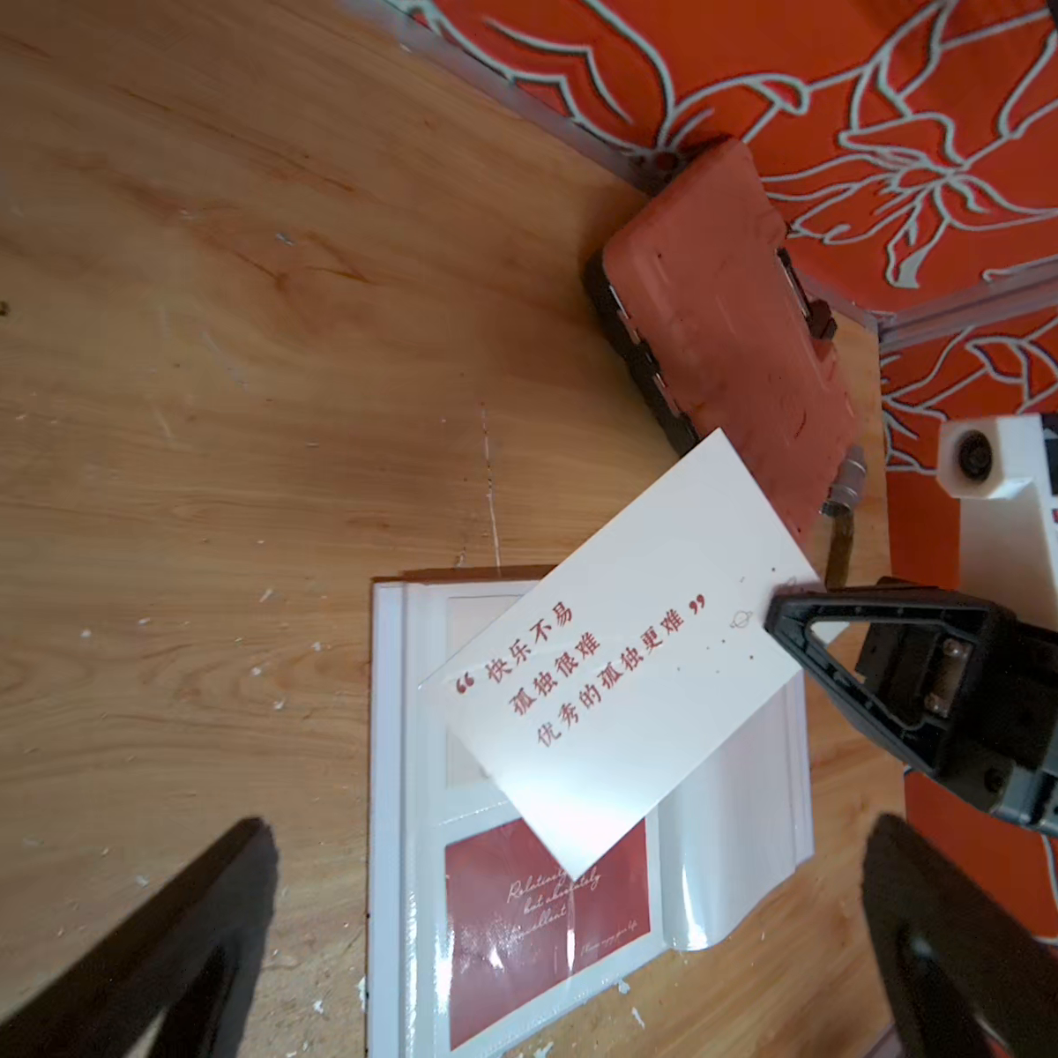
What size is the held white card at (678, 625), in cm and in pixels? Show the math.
True size ~ 15.0 cm
Edges: (493, 785), (793, 527)
Size in the image = sqrt((793 - 493)**2 + (785 - 527)**2) = 396 px
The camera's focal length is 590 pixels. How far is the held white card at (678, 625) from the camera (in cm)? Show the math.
Depth = focal length * true size / size in the image = 590 * 15.0 / 396 = 22.3 cm
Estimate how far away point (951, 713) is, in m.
0.226
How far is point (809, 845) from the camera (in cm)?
53.4
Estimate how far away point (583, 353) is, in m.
0.410
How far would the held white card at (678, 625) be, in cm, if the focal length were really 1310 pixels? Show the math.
Depth = focal length * true size / size in the image = 1310 * 15.0 / 396 = 49.6 cm
